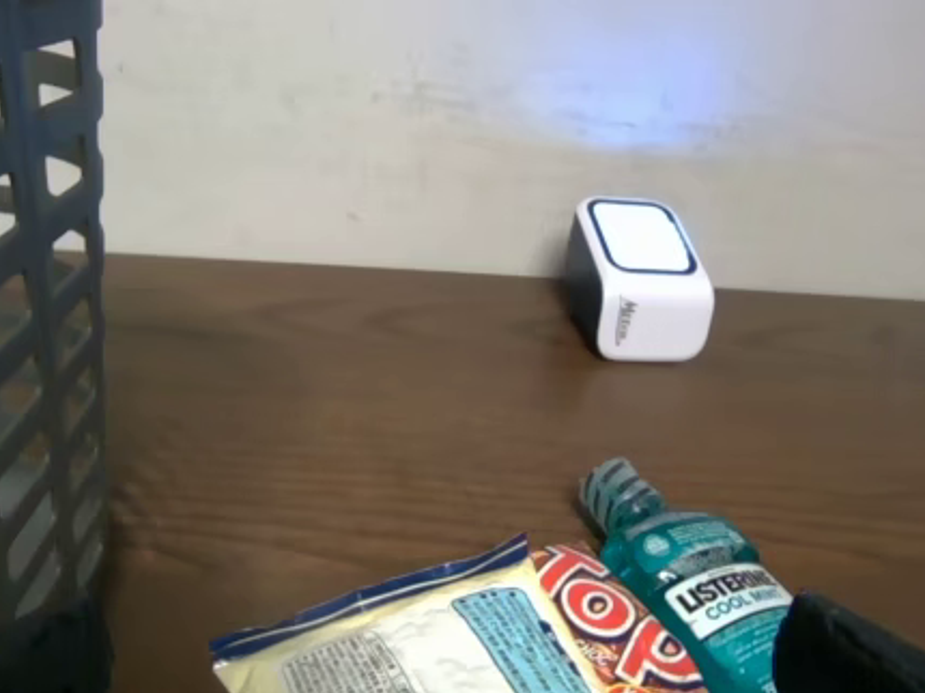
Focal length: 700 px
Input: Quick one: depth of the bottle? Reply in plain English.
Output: The camera is 10.9 in from the bottle.
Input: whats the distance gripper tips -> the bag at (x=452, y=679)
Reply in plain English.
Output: Looks like 5.6 in.
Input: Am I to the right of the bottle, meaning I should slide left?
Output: Nope.
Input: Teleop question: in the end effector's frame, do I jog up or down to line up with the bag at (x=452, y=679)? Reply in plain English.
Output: You'd move down.
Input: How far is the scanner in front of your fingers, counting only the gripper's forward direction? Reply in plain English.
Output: About 15.6 in, forward only.
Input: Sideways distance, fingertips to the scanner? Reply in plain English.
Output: 5.4 in to the right, more or less.
